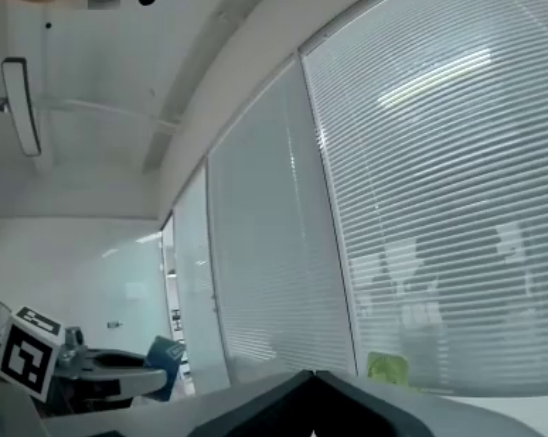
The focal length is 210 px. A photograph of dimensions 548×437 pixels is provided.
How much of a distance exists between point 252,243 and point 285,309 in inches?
14.52

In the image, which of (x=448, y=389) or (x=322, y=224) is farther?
(x=322, y=224)

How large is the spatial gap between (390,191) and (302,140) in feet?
1.476

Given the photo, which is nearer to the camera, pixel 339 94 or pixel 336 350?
pixel 336 350

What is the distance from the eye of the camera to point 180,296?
1.967 metres

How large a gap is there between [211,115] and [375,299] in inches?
65.97

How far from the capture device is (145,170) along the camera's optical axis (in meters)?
2.918

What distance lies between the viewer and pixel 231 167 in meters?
1.325

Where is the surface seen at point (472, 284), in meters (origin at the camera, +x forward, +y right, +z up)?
(0.350, 0.460, -0.138)

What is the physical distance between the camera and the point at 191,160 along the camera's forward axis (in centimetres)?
185.1

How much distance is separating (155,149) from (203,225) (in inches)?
66.25

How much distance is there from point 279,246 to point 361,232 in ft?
1.294

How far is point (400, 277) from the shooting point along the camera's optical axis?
503mm

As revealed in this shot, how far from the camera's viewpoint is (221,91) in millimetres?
1542

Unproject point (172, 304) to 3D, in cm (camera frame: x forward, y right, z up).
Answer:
(242.5, -127.1, -98.3)

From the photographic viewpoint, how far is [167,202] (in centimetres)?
237.9

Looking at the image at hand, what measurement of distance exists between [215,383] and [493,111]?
2116mm

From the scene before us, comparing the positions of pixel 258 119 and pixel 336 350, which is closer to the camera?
pixel 336 350

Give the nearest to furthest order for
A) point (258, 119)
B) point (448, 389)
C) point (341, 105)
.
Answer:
point (448, 389), point (341, 105), point (258, 119)

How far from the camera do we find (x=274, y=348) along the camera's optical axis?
0.891 m

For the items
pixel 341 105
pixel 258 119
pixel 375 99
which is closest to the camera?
pixel 375 99

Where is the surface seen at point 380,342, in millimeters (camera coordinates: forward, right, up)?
(514, 310, -370)

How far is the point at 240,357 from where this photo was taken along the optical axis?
3.698 ft
